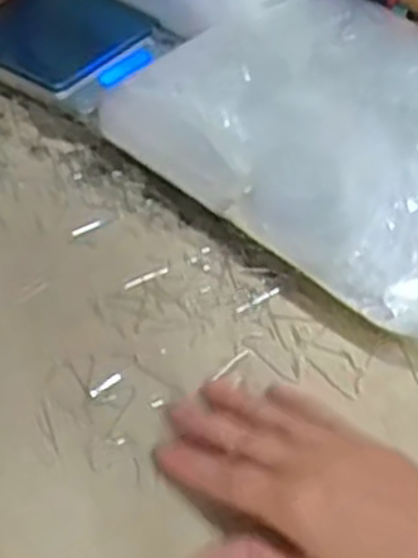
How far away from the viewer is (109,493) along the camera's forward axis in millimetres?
405

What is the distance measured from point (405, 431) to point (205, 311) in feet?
0.405

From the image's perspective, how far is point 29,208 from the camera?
1.750 feet

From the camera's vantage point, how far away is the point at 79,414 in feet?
1.423

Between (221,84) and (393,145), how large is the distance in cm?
11.2

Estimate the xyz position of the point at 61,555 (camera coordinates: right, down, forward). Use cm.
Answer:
(-6.2, 11.7, 38.4)

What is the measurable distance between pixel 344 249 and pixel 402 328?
0.051 meters

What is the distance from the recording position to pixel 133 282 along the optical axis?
19.39 inches

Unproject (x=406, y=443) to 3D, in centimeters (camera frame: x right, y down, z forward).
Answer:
(9.5, 7.9, 42.3)

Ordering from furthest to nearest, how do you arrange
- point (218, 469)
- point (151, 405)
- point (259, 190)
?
point (259, 190)
point (151, 405)
point (218, 469)

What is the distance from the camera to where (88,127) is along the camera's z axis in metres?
0.563

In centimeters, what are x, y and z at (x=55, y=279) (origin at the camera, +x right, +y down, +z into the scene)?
(-8.1, 0.1, 49.2)

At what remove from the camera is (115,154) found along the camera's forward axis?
0.559 metres

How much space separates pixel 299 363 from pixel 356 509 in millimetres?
116

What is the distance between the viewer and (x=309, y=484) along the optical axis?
0.365 meters

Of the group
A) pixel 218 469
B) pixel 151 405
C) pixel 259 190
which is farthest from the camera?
pixel 259 190

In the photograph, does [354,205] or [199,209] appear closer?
[354,205]

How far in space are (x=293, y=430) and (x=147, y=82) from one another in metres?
0.262

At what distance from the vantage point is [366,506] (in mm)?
351

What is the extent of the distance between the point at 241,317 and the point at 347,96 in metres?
0.149

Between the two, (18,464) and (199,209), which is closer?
(18,464)

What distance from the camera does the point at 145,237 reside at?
0.517 metres

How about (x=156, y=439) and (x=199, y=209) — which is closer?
(x=156, y=439)
